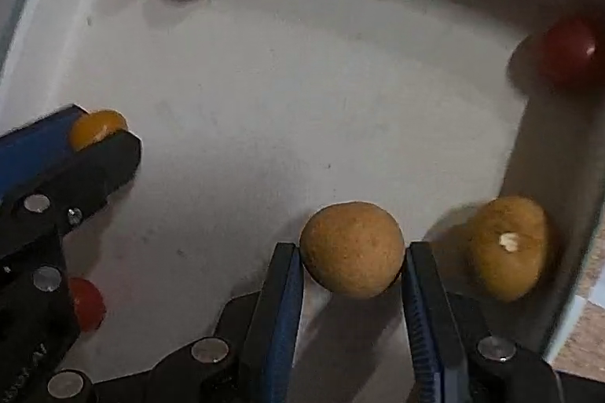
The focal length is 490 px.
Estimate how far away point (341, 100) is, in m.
0.148
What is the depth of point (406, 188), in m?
0.141
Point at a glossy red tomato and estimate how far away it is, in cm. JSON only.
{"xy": [88, 301], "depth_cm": 15.0}
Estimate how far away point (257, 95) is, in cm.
15.6
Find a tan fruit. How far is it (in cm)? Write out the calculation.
Pixel: (350, 244)
Edges: (300, 238), (403, 258)
Apparent span = √((403 − 300)² + (258 − 238)²) = 105 px
Actual span ≈ 2.6 cm
Depth = focal length × actual span ÷ apparent span = 490 × 2.6 ÷ 105 = 12.1 cm
